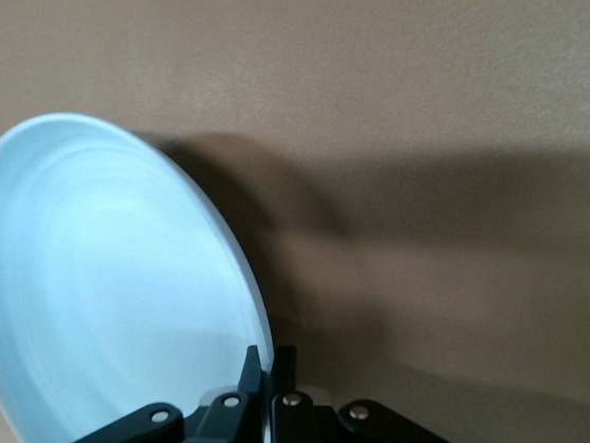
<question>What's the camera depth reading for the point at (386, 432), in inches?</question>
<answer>3.9 in.</answer>
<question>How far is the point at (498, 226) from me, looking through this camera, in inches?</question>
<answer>5.0 in.</answer>
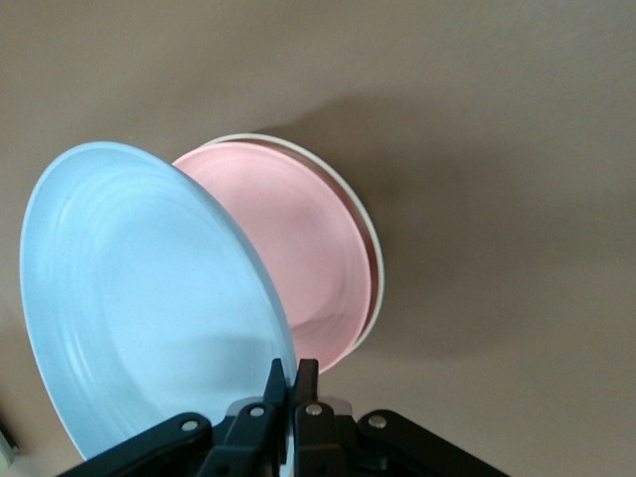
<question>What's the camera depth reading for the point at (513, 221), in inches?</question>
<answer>9.7 in.</answer>
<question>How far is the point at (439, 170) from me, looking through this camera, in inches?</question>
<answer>10.0 in.</answer>
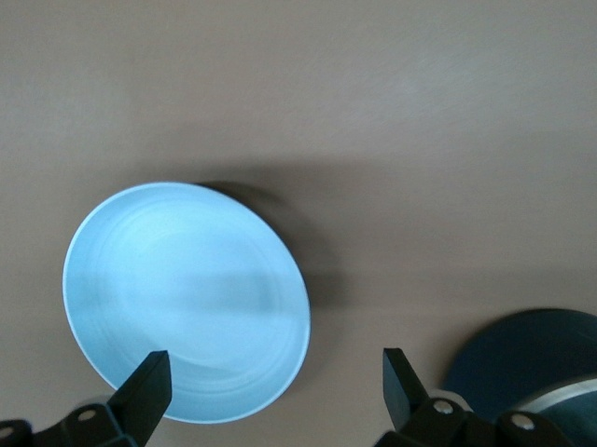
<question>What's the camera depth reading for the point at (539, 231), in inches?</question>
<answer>9.9 in.</answer>
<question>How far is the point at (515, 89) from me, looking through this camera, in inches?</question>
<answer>9.2 in.</answer>
